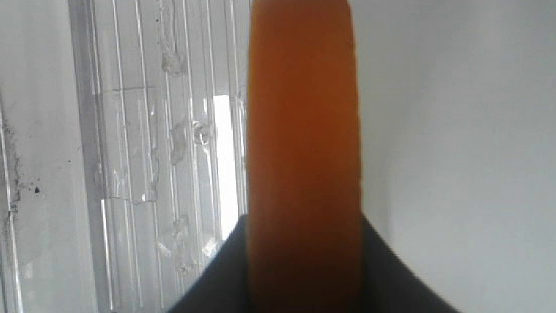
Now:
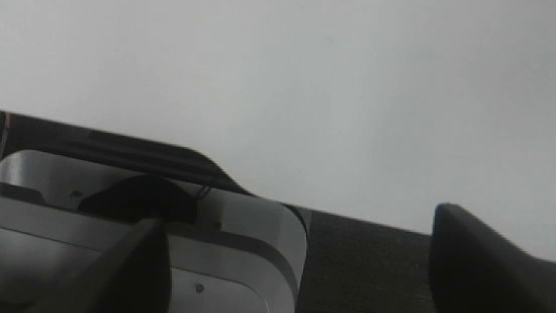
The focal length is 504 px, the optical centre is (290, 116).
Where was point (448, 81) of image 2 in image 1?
out of view
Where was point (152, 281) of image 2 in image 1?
on the gripper
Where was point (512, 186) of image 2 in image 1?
out of view
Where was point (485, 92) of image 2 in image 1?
out of view
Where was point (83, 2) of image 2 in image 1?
out of view
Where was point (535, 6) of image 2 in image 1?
out of view
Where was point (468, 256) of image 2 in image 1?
on the gripper
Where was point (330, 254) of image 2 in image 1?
out of view
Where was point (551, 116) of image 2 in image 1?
out of view
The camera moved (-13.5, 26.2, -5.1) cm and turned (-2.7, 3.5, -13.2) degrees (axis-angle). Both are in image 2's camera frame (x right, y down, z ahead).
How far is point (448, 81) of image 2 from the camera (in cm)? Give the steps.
In image 1: out of view, so can't triangulate
Depth ≈ 30.7 cm
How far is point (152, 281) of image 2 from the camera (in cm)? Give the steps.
In image 1: it moves with the camera, so can't triangulate
Depth ≈ 10.7 cm
